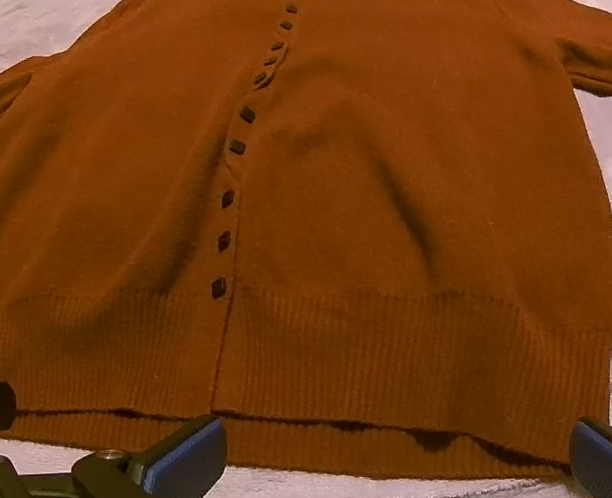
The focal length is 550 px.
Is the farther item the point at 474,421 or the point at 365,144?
the point at 365,144

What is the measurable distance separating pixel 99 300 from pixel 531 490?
0.247 metres

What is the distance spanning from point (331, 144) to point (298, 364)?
13.8 cm

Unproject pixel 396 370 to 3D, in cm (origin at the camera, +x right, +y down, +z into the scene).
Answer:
(4.2, 5.7, 25.3)

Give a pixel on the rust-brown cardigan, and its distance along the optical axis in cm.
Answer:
(316, 207), 31.0 cm

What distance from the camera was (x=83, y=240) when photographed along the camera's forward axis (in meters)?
0.324

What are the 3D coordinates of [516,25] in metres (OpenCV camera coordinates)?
(0.159, -0.181, 0.391)

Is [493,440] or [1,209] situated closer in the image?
[493,440]

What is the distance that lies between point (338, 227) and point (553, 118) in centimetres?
15.4

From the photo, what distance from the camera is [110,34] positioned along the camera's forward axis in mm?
491

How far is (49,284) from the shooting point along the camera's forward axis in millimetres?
311

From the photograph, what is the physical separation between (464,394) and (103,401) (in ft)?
0.614

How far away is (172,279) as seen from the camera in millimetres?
303

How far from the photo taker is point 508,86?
0.345 meters

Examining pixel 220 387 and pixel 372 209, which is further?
pixel 372 209

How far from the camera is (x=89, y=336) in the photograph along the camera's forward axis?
0.292m

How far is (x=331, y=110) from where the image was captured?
1.146 feet

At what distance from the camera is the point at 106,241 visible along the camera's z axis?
0.321 m
